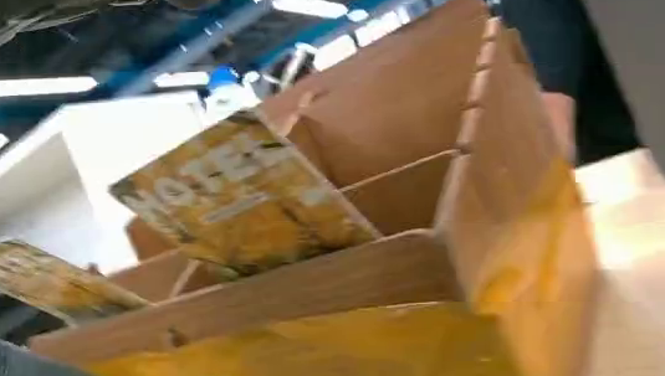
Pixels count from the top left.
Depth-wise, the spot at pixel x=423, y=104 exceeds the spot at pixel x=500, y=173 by 4 inches.
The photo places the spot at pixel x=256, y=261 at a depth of 6 inches.
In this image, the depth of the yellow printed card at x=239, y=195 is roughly 5 inches.
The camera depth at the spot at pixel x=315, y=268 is 5 inches.
